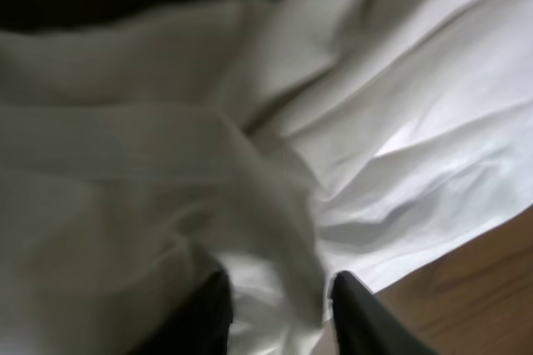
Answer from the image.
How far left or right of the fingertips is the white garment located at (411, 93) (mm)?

right by 43

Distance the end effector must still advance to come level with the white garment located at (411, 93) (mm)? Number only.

40

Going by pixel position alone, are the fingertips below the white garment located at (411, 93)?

yes

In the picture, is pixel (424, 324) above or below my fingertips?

below

